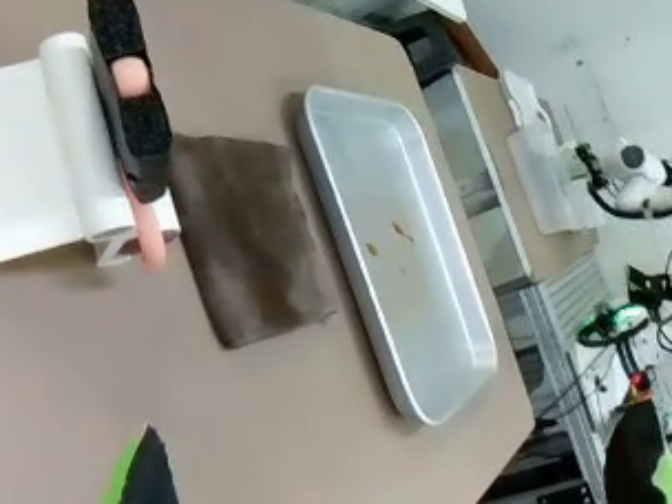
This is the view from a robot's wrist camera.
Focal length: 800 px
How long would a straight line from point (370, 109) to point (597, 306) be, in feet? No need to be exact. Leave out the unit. 6
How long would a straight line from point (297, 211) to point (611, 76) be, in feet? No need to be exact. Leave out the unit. 11
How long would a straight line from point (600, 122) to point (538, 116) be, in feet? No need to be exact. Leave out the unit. 4
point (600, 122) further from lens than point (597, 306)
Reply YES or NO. YES
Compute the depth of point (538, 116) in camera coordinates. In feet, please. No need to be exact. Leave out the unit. 8
